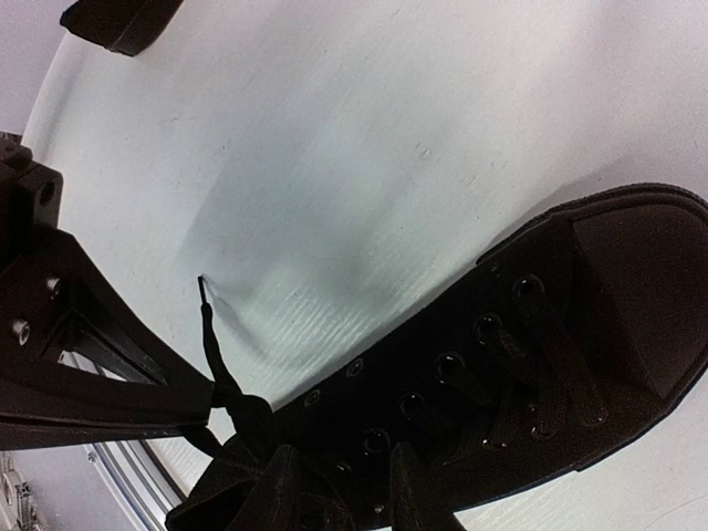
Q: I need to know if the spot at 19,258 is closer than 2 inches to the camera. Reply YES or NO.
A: NO.
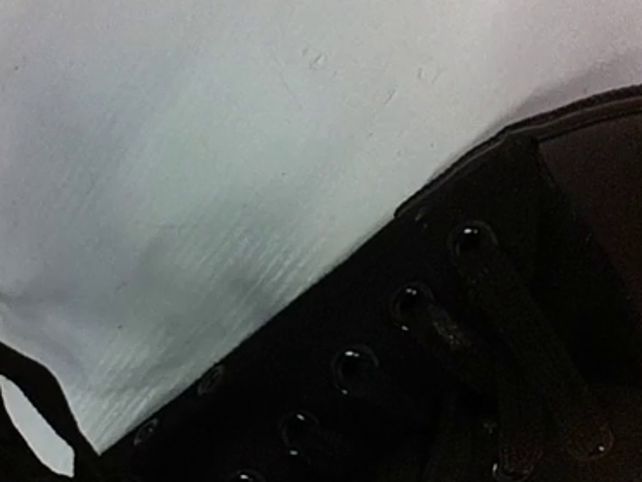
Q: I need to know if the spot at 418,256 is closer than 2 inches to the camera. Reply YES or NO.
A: NO.
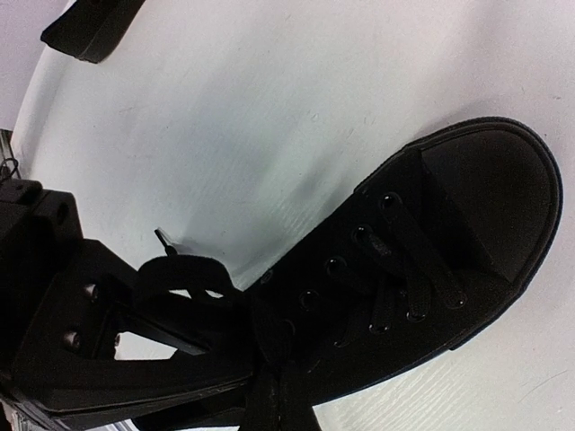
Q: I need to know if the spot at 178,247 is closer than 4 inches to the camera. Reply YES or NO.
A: NO.
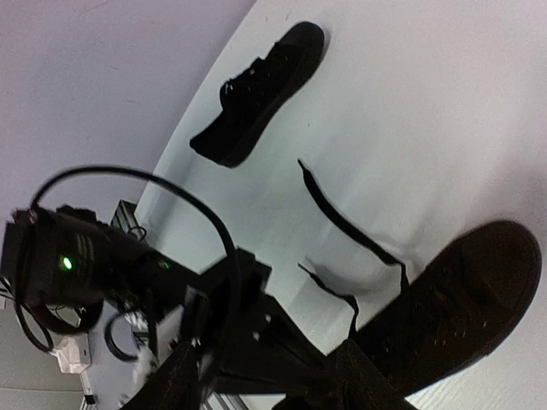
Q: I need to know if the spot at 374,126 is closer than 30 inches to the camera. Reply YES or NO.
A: YES.
